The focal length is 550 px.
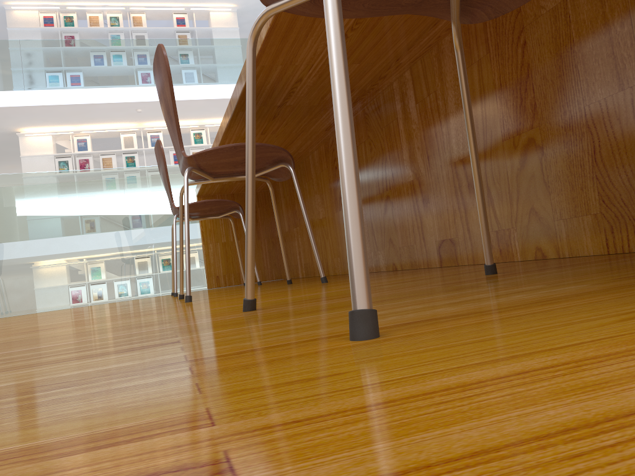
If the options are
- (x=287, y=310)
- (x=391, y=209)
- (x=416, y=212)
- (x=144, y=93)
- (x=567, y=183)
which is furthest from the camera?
(x=144, y=93)

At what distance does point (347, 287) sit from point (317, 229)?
1.55 metres

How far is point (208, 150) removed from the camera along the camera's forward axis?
1.45m

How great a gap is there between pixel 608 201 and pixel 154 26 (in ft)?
39.6

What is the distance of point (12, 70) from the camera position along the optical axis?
24.9 ft

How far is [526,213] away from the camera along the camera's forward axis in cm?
113

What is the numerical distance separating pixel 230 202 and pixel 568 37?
1.69m

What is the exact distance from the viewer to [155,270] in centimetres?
320

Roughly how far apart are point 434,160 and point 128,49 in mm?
7724

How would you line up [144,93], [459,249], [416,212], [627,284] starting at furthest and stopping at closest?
[144,93] → [416,212] → [459,249] → [627,284]

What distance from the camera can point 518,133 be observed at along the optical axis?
1.12 meters

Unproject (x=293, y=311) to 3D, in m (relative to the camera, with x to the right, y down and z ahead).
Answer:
(-0.03, 0.08, 0.60)

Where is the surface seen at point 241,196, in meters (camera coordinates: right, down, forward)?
(-0.46, -0.25, 3.34)

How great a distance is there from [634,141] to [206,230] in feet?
8.76

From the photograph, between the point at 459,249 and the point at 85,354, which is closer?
the point at 85,354

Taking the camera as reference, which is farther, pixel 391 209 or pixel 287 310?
pixel 391 209

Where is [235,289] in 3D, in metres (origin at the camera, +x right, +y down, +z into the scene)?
(-0.34, 0.21, 2.26)

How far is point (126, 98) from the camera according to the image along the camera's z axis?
789 centimetres

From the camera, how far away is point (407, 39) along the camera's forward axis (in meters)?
1.32

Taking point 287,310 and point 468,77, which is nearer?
point 287,310

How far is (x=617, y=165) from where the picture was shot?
90cm

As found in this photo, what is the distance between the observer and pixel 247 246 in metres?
0.69

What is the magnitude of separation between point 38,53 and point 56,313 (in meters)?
6.99
